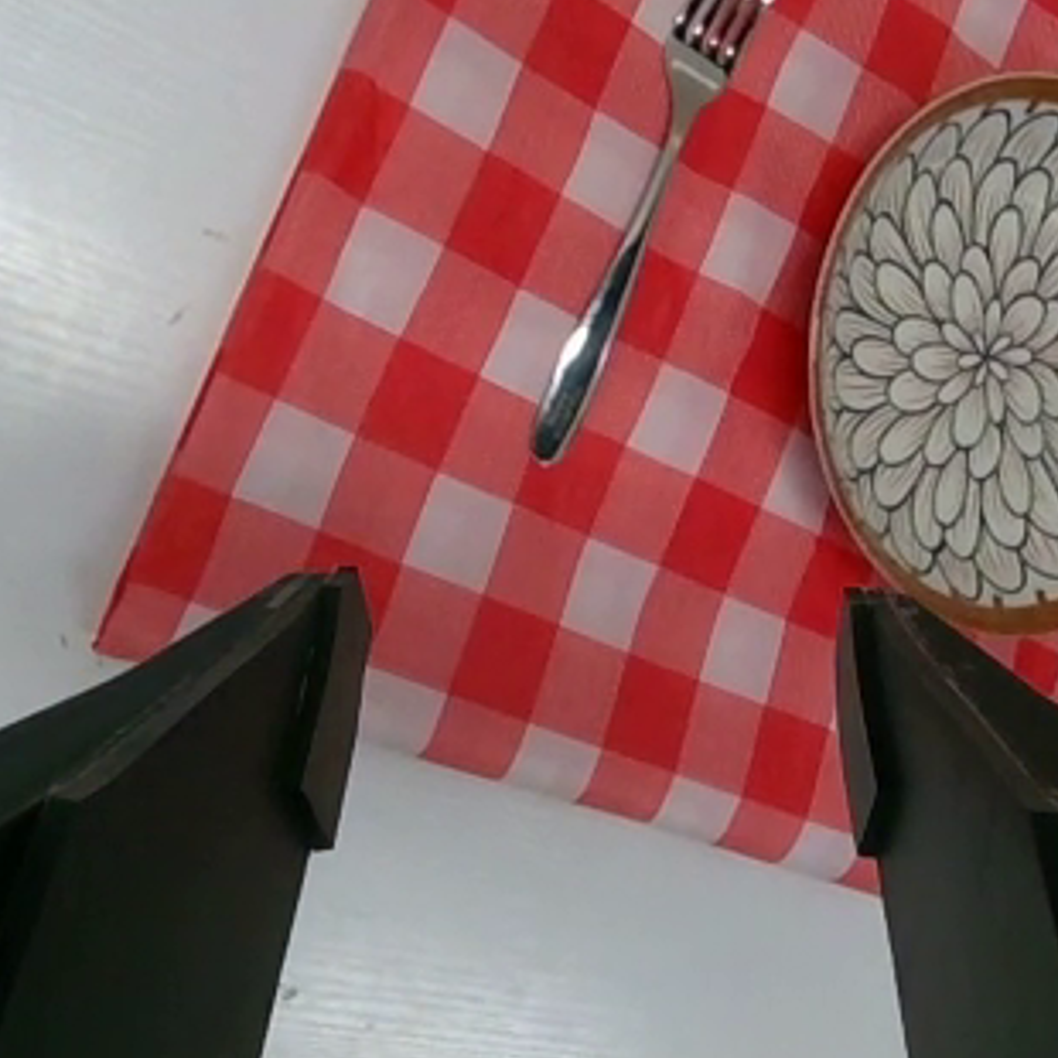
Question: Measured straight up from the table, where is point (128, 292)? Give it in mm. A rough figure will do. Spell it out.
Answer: Zero millimetres

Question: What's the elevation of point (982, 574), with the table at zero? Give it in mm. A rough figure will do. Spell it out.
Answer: Nineteen millimetres

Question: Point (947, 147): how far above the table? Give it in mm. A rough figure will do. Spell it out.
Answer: Twenty millimetres

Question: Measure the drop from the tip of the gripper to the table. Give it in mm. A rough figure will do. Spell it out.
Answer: Two hundred seventy-five millimetres

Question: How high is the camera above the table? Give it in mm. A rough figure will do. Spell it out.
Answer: Four hundred nine millimetres

